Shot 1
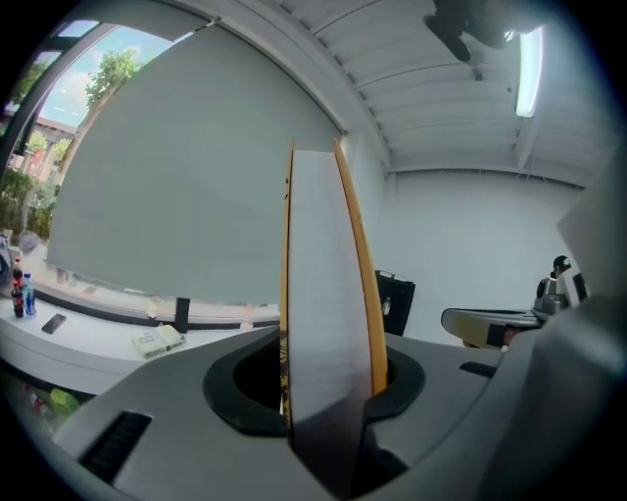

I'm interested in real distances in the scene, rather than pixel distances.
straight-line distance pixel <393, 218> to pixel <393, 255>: 0.57 m
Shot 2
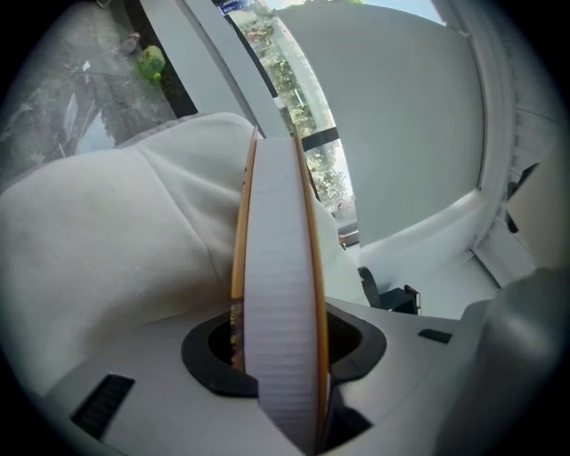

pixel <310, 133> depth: 0.69 m
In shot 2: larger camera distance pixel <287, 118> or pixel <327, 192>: pixel <327, 192>
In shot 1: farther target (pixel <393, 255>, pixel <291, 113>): pixel <393, 255>
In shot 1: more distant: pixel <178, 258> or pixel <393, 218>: pixel <393, 218>
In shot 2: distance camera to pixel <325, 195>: 1.01 m
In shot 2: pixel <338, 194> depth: 1.00 m
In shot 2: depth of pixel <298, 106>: 0.66 m
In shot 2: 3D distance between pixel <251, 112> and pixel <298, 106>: 0.45 m
